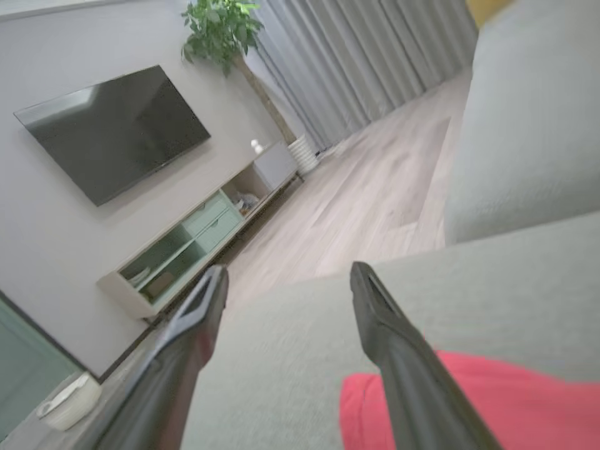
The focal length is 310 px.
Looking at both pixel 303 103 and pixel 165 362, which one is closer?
pixel 165 362

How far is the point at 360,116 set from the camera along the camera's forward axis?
3710 mm

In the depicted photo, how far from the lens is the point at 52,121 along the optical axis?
6.282 ft

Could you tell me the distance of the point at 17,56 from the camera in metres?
1.95

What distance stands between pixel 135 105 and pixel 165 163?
49.0cm

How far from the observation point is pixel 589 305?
180 millimetres

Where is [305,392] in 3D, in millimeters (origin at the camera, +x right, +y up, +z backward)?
(5, -144, -254)

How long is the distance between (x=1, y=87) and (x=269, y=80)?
2.62 metres

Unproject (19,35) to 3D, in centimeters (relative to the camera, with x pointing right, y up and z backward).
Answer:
(-189.4, 128.9, -199.9)

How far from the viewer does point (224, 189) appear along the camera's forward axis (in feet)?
9.05

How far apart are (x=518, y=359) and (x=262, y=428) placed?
199mm

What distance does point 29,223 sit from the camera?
1.73m

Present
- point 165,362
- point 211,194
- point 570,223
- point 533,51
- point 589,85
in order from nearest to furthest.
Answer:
point 165,362, point 570,223, point 589,85, point 533,51, point 211,194

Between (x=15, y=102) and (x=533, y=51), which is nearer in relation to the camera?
(x=533, y=51)

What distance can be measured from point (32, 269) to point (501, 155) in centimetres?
224.1

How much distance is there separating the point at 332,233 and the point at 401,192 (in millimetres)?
384

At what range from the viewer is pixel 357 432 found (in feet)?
0.51

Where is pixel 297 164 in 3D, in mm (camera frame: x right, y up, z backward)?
(-25, 611, -3203)

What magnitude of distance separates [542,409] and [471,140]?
564 mm

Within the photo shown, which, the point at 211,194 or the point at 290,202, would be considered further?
the point at 290,202

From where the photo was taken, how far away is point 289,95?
393.1 centimetres

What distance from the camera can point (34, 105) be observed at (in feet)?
6.13

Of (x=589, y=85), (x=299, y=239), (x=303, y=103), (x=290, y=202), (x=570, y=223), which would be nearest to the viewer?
(x=570, y=223)
